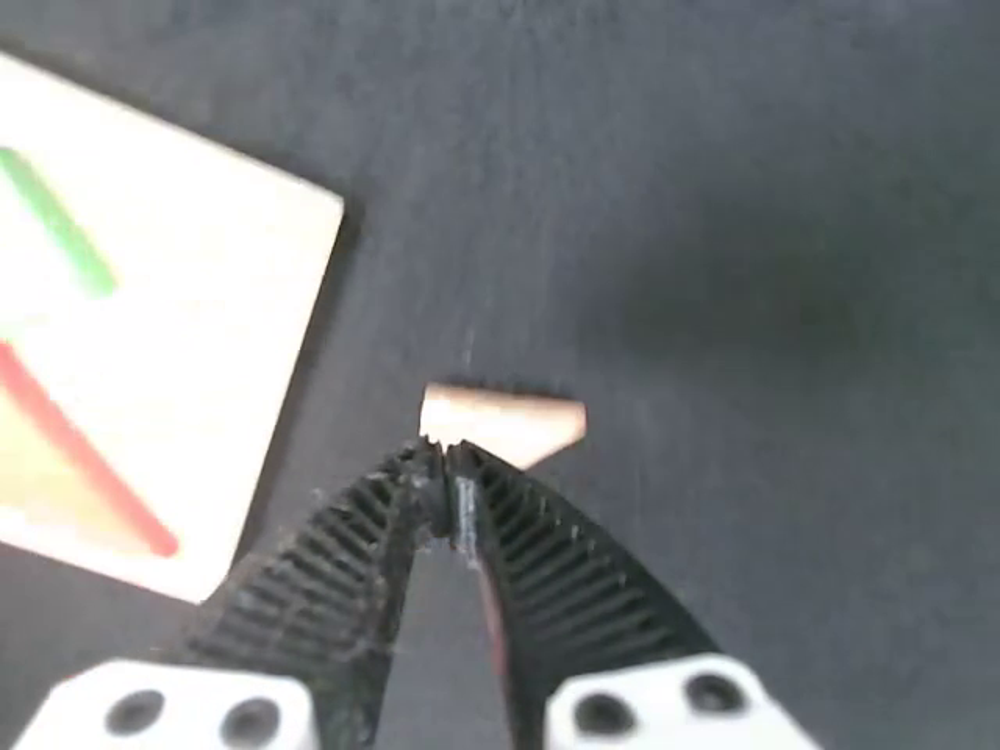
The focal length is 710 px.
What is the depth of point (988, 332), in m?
0.136
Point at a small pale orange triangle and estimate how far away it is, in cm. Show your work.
Pixel: (503, 419)
Endpoints: (421, 418), (582, 438)
Span in pixels = √((582 - 421)² + (438 - 418)²) = 162 px
Actual span ≈ 3.6 cm
Depth = focal length × actual span / span in pixels = 710 × 3.6 / 162 = 15.8 cm
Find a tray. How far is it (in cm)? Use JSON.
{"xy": [235, 296], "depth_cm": 13.8}
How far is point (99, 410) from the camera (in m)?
0.157
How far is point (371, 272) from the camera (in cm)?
13.7
